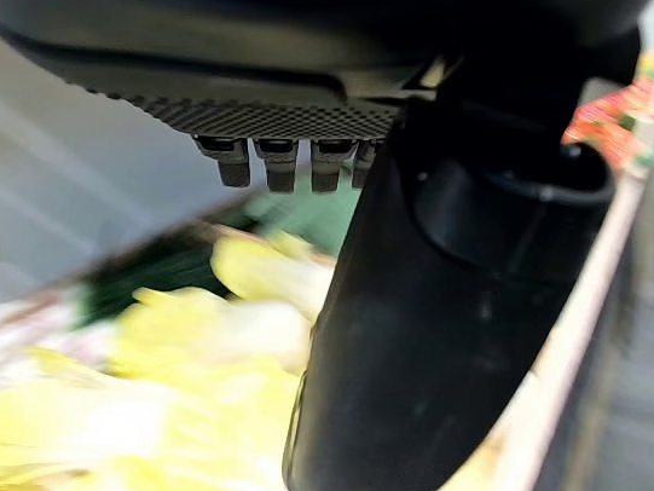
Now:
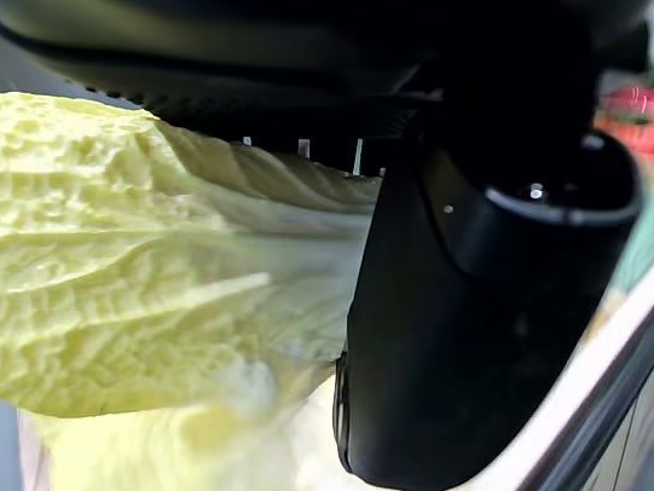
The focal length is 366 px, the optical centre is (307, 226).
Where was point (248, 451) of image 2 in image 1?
out of view
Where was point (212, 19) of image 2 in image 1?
on the gripper
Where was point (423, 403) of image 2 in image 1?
on the gripper
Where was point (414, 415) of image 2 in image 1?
on the gripper
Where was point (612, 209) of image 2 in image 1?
on the gripper
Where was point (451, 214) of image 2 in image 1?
on the gripper
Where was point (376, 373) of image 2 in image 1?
on the gripper
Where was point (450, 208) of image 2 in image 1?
on the gripper
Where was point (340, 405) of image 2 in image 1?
on the gripper
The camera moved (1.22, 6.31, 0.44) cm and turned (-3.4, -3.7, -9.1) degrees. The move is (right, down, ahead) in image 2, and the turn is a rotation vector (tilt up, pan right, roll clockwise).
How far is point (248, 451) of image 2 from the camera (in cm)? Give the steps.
In image 1: out of view, so can't triangulate
Estimated depth ≈ 21.5 cm
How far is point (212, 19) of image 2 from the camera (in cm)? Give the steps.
In image 1: it moves with the camera, so can't triangulate
Estimated depth ≈ 4.5 cm
